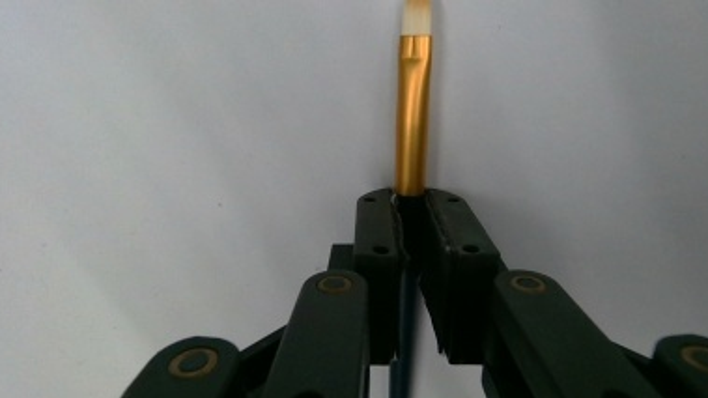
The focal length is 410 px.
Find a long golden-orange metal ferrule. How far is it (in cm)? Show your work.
Location: (415, 43)
Edges: (409, 195), (415, 36)
Span in pixels = sqrt((415 - 409)^2 + (195 - 36)^2) = 159 px
Real span ≈ 3.4 cm
Distance = focal length * real span / span in pixels = 410 * 3.4 / 159 = 8.8 cm
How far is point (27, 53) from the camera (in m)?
0.10
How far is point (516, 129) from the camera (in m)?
0.09
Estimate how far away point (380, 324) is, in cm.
7.5
